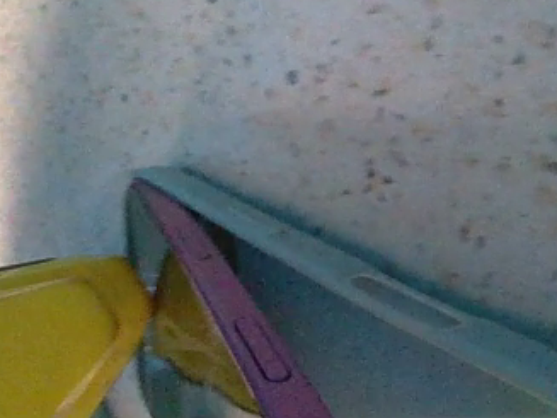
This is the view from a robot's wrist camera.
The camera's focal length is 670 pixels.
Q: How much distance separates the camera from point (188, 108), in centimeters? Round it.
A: Point (188, 108) has a depth from the camera of 17 cm.
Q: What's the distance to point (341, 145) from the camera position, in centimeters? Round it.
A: The camera's distance to point (341, 145) comes out to 13 cm.
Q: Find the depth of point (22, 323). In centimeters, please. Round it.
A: The z-distance from the camera to point (22, 323) is 13 cm.
